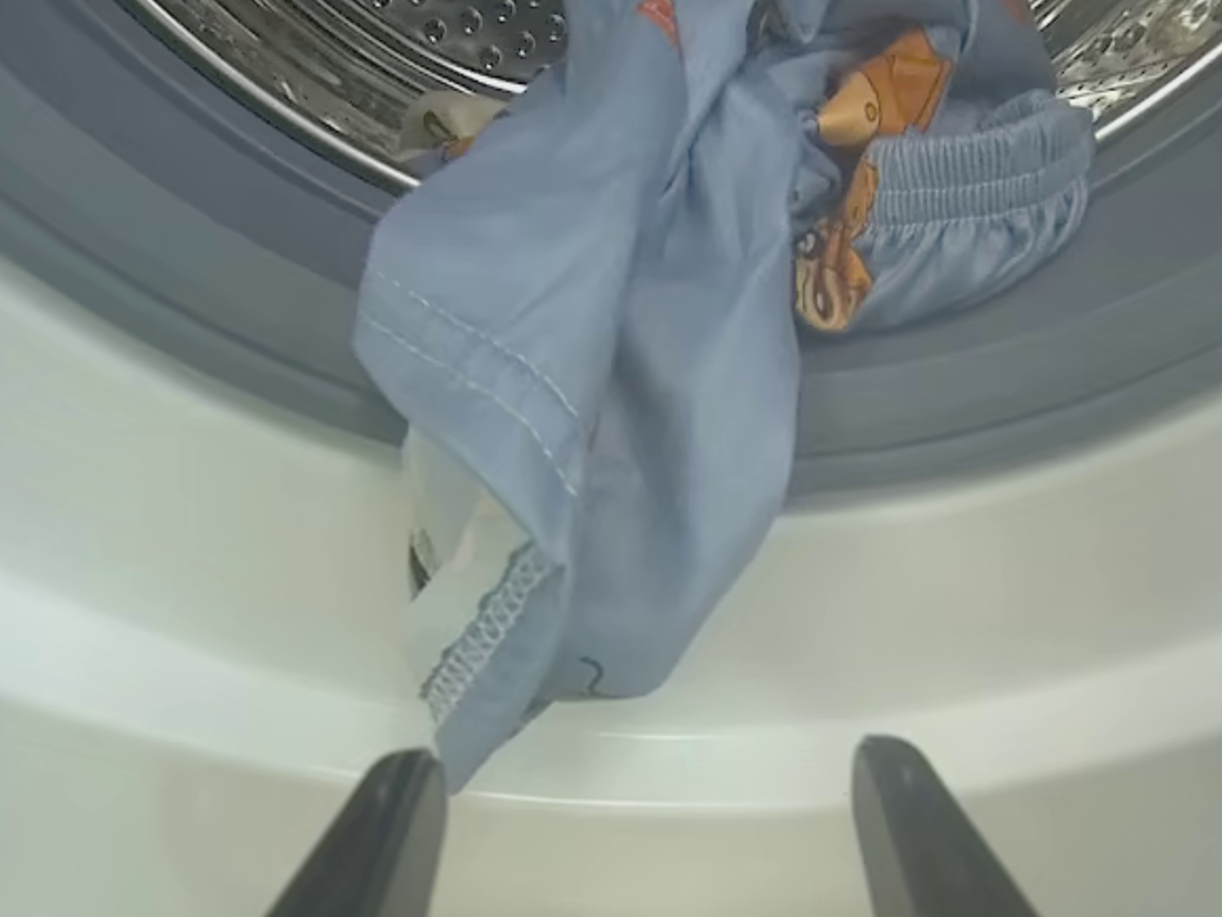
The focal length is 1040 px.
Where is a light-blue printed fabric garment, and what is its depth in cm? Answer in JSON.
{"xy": [580, 329], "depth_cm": 14.6}
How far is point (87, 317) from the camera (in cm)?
17.6
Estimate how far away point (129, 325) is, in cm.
17.8
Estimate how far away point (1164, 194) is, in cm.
20.4
